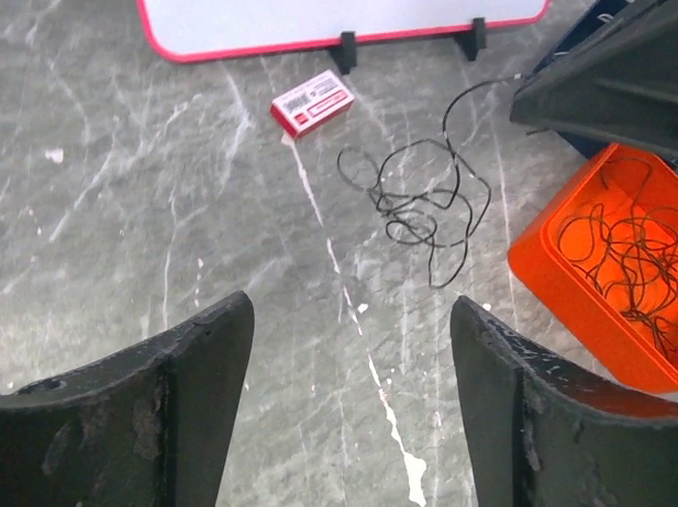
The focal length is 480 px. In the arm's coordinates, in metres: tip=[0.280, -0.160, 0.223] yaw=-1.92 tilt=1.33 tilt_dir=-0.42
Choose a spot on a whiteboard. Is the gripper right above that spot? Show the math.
Whiteboard: pixel (211, 19)
Where the gripper would land: (272, 391)
Offset right in the picture ≈ -0.085 m
Offset up in the picture ≈ 0.292 m
Picture right, in the arm's axes = (cos(yaw), sin(yaw)) = (cos(-1.92), sin(-1.92)) = (-0.342, -0.940)
Picture up, in the arm's axes = (-sin(yaw), cos(yaw)) = (0.940, -0.342)
Move = offset right × picture right + offset up × picture up = -0.085 × (-0.342, -0.940) + 0.292 × (0.940, -0.342) = (0.304, -0.020) m
Goal = tip + move = (0.280, -0.160) + (0.304, -0.020) = (0.584, -0.180) m
Length of the move = √(0.304² + (-0.020)²) = 0.305 m
Lined up (within 0.02 m)? 0.305 ≥ 0.02, so no
